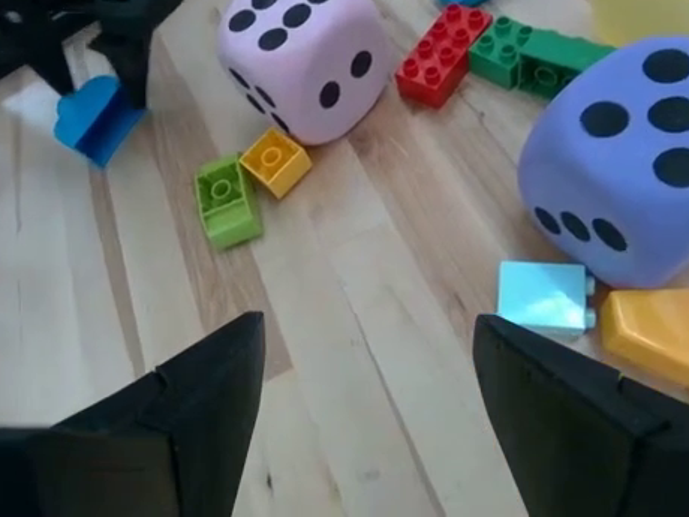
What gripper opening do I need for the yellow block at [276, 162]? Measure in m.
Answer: 0.037 m
